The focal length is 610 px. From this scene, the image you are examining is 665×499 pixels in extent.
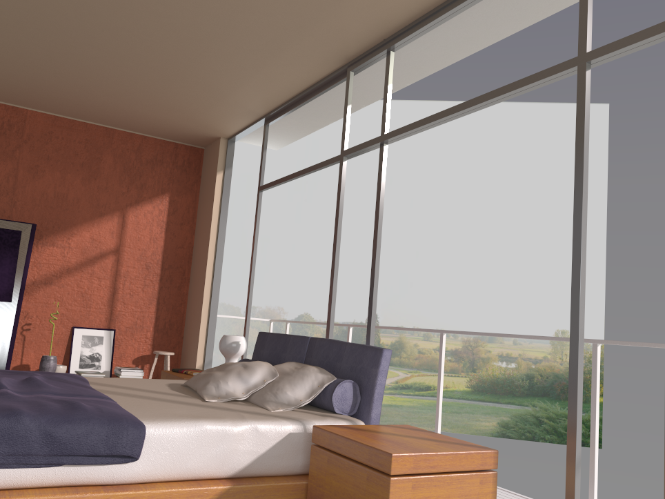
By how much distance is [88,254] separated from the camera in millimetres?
6905

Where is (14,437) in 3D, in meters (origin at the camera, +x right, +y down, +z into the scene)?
(-1.19, 0.71, 2.29)

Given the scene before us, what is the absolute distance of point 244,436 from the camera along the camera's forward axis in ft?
9.17

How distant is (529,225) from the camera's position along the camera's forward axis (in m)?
23.1

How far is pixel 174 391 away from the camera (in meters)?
3.68

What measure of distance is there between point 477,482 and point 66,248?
18.5ft

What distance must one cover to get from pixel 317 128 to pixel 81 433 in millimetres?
4744

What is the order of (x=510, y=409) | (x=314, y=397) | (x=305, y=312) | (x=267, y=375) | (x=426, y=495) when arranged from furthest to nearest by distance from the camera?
(x=305, y=312) → (x=510, y=409) → (x=267, y=375) → (x=314, y=397) → (x=426, y=495)

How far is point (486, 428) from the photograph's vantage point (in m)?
22.3

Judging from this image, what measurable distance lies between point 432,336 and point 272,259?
22.9 feet

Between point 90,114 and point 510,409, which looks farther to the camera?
point 510,409

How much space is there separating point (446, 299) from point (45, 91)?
18829 millimetres

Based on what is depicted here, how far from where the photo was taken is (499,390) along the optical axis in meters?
22.4

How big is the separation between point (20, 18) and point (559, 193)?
21.5 m

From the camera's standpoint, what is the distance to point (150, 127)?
7040 mm

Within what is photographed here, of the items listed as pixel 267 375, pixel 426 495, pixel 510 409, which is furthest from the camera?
pixel 510 409

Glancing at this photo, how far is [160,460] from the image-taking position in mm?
2592

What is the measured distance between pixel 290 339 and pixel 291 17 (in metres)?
2.25

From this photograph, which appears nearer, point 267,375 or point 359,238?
point 267,375

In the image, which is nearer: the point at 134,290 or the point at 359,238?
the point at 134,290

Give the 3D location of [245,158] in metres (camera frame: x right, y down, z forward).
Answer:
(-3.58, -3.76, 25.22)

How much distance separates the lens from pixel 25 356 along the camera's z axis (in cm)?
651

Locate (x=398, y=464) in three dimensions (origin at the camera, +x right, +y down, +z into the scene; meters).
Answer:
(0.25, 0.82, 2.34)
